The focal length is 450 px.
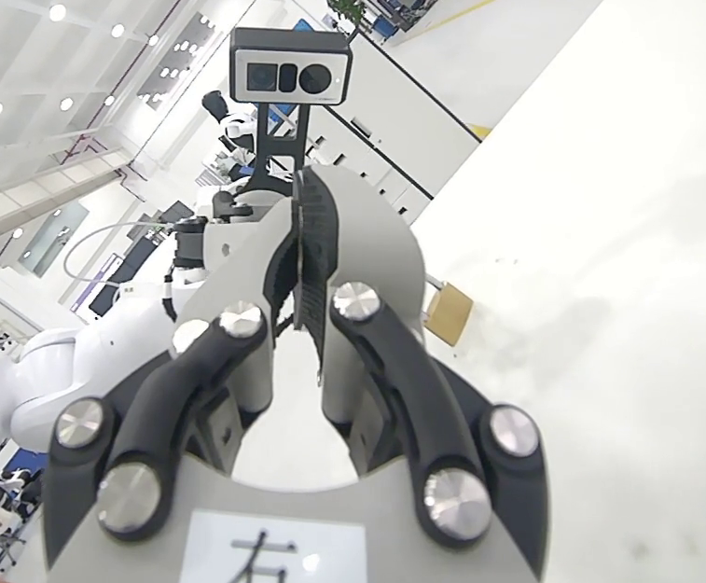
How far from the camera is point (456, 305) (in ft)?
1.383

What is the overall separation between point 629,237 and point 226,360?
318 mm

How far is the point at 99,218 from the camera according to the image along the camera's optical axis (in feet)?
19.812

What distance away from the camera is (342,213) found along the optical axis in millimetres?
113

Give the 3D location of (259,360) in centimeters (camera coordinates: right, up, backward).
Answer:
(-2.0, -1.4, -9.8)

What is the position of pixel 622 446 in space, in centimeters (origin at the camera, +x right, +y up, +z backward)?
(13.4, -7.5, -26.1)

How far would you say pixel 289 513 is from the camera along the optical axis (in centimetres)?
7.2

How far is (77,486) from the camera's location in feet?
0.238

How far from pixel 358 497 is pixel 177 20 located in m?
7.128

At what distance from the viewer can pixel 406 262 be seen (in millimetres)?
111

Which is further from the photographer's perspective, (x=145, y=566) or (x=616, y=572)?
(x=616, y=572)

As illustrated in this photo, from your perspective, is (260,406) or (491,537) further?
(260,406)

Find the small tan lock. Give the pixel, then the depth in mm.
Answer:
(448,315), 420 mm

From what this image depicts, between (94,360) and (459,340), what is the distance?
1.125 feet

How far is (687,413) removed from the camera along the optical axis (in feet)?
0.792

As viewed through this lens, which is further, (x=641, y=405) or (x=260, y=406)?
(x=641, y=405)

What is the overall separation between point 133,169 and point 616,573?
23.445 feet

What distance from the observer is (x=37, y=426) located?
41.1 cm
